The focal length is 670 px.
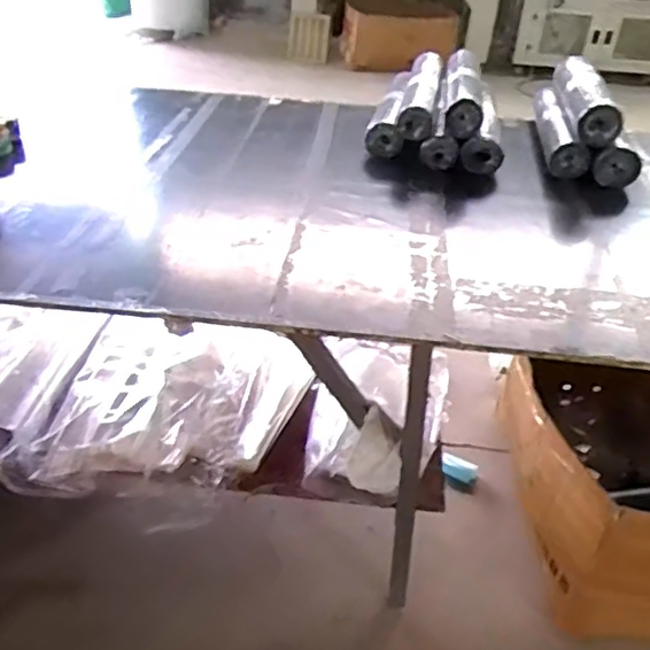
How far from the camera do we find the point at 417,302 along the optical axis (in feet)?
3.79

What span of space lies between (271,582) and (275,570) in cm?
3.2

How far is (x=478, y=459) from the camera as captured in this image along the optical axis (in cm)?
203.8

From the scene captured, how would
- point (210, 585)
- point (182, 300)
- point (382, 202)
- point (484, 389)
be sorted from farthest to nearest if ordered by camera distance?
point (484, 389) → point (210, 585) → point (382, 202) → point (182, 300)

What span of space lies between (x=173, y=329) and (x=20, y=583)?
0.95 meters

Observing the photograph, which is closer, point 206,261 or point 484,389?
point 206,261

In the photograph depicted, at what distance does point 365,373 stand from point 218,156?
0.64 meters

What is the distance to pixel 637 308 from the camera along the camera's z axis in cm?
117.6

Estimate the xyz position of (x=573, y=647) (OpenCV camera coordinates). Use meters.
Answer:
(0.535, 0.693, 1.441)

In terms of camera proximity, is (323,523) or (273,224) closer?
(273,224)

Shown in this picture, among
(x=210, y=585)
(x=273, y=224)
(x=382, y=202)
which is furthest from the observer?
(x=210, y=585)

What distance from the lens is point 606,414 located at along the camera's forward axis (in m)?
2.04

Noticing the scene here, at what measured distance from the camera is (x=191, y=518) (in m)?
1.39

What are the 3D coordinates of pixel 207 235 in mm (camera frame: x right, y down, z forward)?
(-215, -162, 1223)

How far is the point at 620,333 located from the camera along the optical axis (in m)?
1.12

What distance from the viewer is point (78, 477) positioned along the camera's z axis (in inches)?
56.86

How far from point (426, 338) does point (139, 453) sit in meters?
0.76

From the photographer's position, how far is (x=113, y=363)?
1.62m

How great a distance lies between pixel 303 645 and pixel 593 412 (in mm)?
1102

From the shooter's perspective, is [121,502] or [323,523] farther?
[323,523]

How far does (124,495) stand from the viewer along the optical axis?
4.922 feet

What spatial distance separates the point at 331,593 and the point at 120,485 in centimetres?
59.7

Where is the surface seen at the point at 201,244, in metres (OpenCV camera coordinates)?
(-0.221, -0.145, 1.198)
